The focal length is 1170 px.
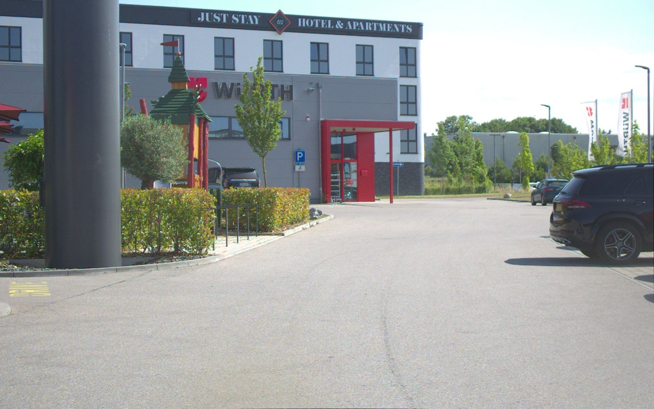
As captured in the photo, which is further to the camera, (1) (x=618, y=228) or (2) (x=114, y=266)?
(1) (x=618, y=228)

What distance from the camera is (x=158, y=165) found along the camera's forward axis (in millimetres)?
27278

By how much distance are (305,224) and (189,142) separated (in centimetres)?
638

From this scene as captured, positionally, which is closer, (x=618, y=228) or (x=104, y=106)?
(x=104, y=106)

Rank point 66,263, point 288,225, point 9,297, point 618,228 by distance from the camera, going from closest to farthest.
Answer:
1. point 9,297
2. point 66,263
3. point 618,228
4. point 288,225

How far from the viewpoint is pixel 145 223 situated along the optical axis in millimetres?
20437

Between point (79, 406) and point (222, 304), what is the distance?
614cm

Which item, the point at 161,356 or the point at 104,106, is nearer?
the point at 161,356

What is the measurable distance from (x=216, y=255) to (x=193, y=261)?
1.49m

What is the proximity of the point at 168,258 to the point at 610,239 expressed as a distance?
7652 mm

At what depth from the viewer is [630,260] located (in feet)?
66.6

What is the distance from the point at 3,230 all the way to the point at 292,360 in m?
11.4

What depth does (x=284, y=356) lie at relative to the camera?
1010 centimetres

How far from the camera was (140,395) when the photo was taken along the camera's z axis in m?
8.25

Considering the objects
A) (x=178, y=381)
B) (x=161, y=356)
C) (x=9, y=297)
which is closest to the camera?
(x=178, y=381)

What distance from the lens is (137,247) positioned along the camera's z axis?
2162cm

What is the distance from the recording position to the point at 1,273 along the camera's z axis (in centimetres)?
1689

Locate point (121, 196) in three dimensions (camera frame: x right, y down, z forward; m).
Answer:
(-3.26, -0.06, 18.74)

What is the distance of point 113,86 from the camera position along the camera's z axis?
18.6 metres

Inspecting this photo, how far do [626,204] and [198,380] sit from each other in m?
13.0

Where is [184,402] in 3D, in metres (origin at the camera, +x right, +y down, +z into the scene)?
(-0.97, 1.39, 8.06)

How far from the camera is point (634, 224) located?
798 inches

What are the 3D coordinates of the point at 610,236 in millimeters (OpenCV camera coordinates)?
(4984, 620, 20354)
